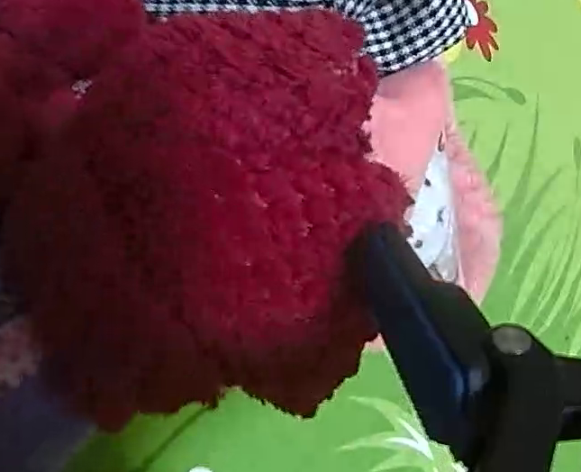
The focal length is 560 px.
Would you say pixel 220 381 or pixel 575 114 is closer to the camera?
pixel 220 381

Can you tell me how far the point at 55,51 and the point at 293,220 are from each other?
67 mm

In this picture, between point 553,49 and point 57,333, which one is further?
point 553,49

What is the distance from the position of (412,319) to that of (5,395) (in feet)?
0.27

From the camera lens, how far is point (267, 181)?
0.10 m

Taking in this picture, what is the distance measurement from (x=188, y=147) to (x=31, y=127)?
4.0 centimetres

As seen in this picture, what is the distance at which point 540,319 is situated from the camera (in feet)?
0.78

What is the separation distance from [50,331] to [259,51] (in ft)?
0.25

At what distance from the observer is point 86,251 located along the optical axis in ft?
0.37

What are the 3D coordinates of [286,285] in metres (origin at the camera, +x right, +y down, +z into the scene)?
(0.000, 0.010, 0.111)

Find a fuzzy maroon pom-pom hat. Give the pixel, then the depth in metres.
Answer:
(187, 163), 0.105 metres

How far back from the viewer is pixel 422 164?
0.15 metres

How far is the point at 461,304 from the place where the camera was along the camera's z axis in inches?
3.78

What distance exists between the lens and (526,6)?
0.873 ft

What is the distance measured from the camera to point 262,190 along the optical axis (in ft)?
0.35

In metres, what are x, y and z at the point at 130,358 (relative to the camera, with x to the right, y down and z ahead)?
(-0.032, 0.027, 0.114)

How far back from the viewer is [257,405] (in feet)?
0.58

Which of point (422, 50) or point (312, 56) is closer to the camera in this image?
point (312, 56)
